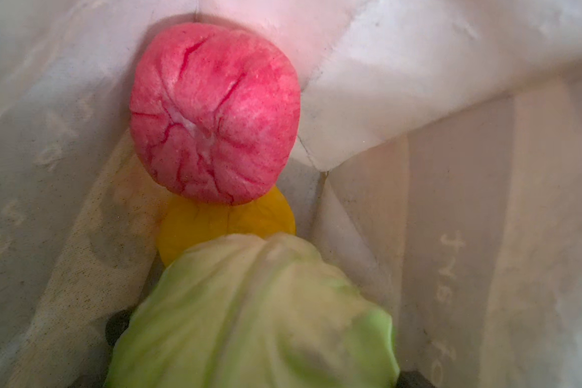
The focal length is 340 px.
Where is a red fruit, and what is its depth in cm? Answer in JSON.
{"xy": [215, 110], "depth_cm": 10.5}
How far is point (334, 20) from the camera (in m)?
0.106
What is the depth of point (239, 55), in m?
0.107
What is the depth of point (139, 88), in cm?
10.6
